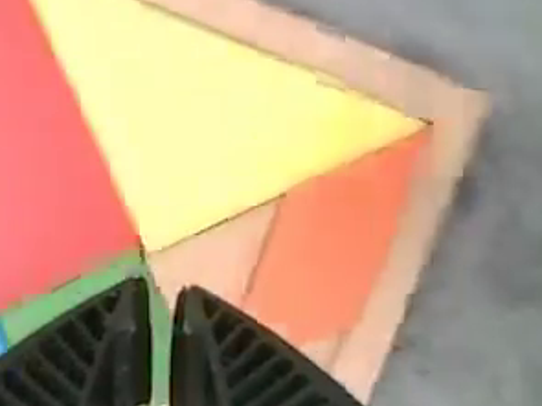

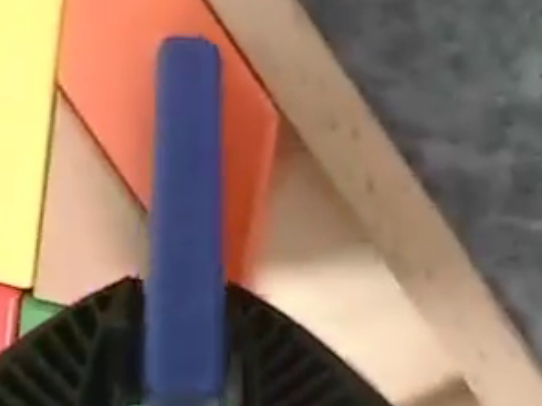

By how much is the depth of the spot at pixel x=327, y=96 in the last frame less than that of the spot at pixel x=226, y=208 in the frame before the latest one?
2.6 inches
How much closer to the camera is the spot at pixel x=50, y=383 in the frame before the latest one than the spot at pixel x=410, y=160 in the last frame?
0.8 inches
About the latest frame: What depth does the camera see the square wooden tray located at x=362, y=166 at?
4.8 inches
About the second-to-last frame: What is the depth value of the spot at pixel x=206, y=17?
7.1 inches
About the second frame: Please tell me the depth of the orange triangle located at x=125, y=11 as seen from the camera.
4.7 inches
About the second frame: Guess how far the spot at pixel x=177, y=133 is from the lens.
4.3 inches
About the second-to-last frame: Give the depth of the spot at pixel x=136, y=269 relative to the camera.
7.3 inches
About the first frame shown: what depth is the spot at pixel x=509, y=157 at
7.9 inches
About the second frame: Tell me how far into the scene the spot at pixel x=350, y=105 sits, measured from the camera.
4.7 inches
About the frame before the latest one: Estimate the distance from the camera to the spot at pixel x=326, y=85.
7.3 inches
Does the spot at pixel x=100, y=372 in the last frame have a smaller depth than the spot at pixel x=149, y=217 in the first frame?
yes
